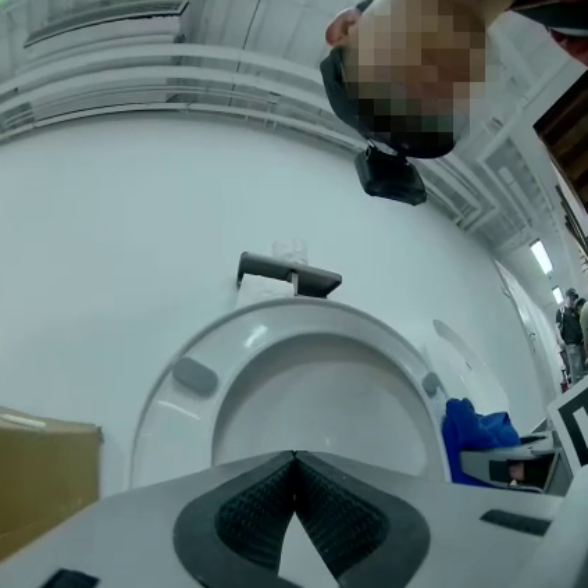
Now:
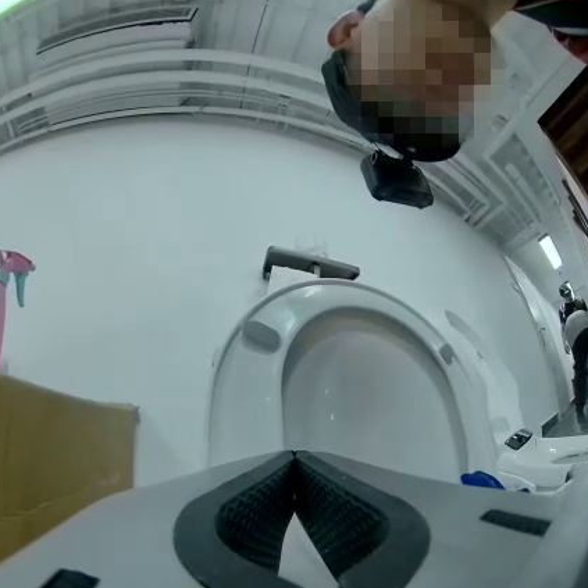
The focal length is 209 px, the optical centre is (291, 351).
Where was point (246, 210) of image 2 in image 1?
[224, 212]
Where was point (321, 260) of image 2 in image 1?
[300, 267]
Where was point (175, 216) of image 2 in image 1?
[149, 218]
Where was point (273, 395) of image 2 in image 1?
[203, 452]
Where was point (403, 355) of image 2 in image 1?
[377, 388]
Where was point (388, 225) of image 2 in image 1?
[376, 229]
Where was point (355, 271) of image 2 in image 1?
[336, 279]
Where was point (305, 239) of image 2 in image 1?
[282, 245]
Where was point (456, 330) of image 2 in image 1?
[445, 340]
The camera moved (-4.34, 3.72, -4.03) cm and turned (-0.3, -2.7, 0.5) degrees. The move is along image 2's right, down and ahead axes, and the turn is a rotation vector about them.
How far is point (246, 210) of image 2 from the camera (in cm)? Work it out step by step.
Match in image 1: (224, 212)
Lens distortion: too large to triangulate
Depth by eye ≈ 71.9 cm
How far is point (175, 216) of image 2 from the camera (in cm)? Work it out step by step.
Match in image 1: (149, 218)
Lens distortion: too large to triangulate
Depth by eye ≈ 61.2 cm
